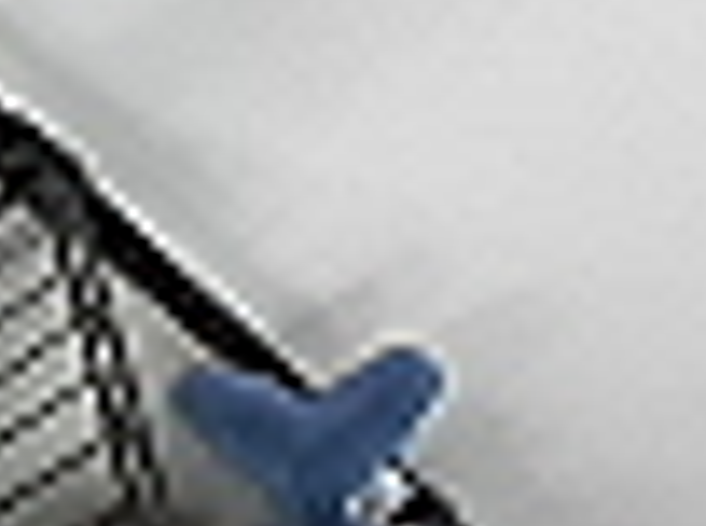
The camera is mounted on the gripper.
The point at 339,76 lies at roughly 64 centimetres from the camera.
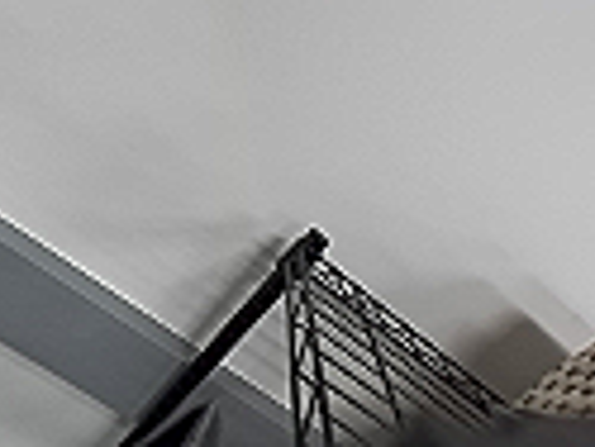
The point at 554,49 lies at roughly 48 centimetres from the camera.
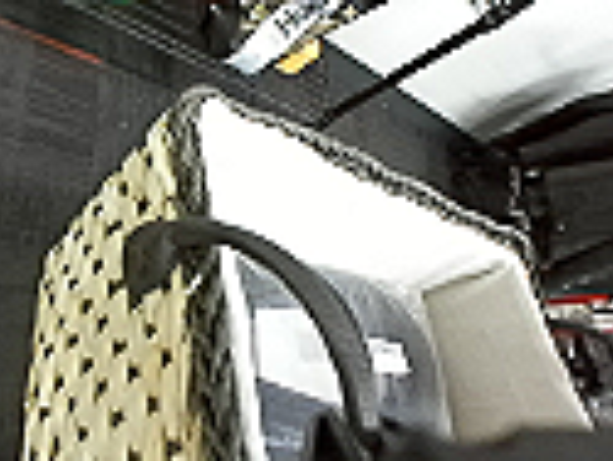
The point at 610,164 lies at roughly 137 centimetres from the camera.
